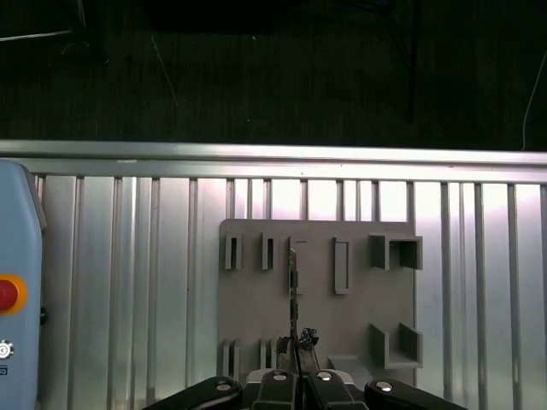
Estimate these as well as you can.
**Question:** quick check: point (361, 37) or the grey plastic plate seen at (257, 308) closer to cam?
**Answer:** grey plastic plate seen at (257, 308)

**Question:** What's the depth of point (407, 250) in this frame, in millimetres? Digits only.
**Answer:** 346

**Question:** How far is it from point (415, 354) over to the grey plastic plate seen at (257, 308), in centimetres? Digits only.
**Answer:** 16.0

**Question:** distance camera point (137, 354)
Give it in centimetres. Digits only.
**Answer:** 35.0

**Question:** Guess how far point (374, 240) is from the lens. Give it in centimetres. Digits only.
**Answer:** 34.9

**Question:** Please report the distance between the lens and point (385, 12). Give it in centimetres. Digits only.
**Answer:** 111.5

